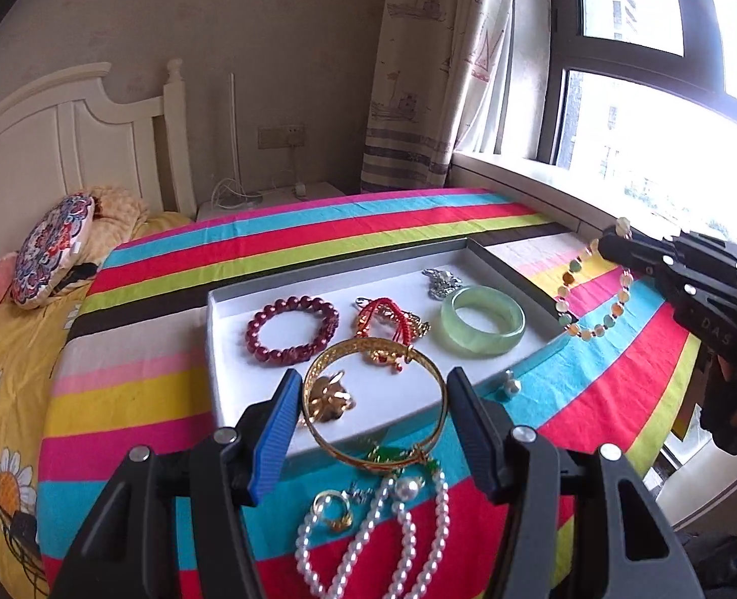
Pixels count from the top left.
Which one is farther, camera-wise: the grey tray at (235, 350) or the gold brooch at (329, 398)?
grey tray
Please estimate how far the gold brooch at (329, 398) lies from the grey tray at (235, 350). Measure in m.
0.097
From the camera, how far is the pearl earring at (510, 384)? Measure in m.
0.207
The silver charm at (442, 282) closer than 0.2 meters to the lens? (Y/N)
N
I want to know how far the point at (178, 366) is from the camera. Measure in m.
0.221
The silver charm at (442, 282) from the pearl earring at (510, 384), distance? Measure in m.
0.135
Figure out the depth difference between the point at (342, 154) and the closer point at (211, 521)
Measure in m.
1.110
